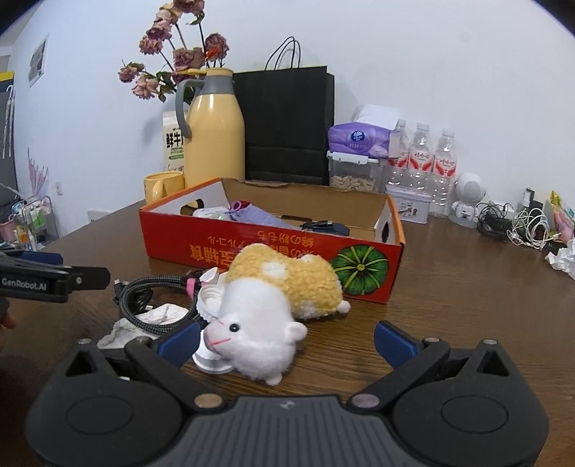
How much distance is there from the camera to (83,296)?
0.826ft

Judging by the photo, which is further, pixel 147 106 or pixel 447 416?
pixel 147 106

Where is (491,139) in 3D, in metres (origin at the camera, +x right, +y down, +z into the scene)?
(0.521, -0.308, 0.483)

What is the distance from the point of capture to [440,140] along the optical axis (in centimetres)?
53.1

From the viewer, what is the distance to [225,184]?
50.3 cm

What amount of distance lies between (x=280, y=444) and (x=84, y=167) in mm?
1475

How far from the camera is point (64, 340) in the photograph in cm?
18.8

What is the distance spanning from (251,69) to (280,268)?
0.679 meters

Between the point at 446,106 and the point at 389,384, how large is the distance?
0.701 m

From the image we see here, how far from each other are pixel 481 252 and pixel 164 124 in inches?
30.40

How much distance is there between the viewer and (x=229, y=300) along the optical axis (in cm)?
18.4

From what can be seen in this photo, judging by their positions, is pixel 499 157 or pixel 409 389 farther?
pixel 499 157

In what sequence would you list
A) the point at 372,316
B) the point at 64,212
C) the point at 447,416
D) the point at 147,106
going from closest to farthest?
the point at 447,416
the point at 372,316
the point at 147,106
the point at 64,212

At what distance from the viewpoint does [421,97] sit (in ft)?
1.673

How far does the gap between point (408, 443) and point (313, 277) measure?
18.0 centimetres

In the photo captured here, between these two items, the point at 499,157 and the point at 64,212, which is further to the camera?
the point at 64,212

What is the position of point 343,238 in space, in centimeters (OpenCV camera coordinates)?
(5.2, -2.0, 24.7)

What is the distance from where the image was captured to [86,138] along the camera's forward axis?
918mm

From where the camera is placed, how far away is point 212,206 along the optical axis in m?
0.471

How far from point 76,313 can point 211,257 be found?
0.178m

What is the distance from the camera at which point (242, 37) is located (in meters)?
0.566

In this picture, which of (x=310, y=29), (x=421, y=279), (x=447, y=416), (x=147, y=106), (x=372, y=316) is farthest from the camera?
(x=147, y=106)

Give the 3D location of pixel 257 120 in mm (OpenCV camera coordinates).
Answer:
(-73, -333, 577)
